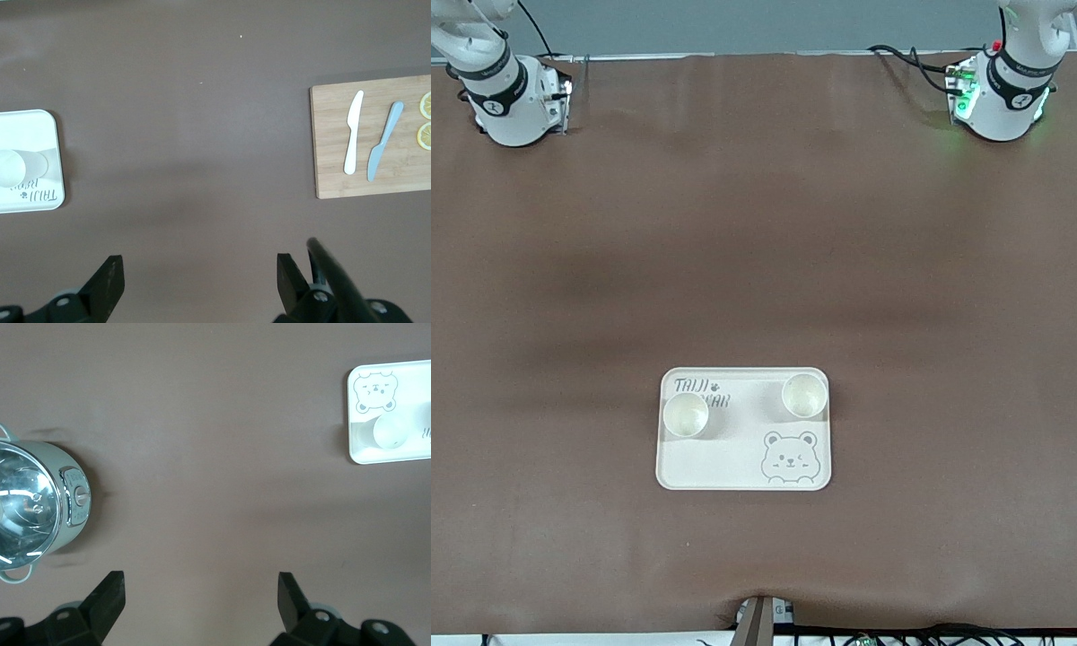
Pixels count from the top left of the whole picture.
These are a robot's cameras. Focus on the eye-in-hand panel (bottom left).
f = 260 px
Roughly how far is the cup at 390,433 from the spot at pixel 67,577 in the actual scene (metres)? roughly 0.793 m
How far off is the tray at 411,390 from whoever took this picture (metres)? roughly 0.597 m
Camera distance of the spot at pixel 103,631 (metres)? roughly 0.124 m
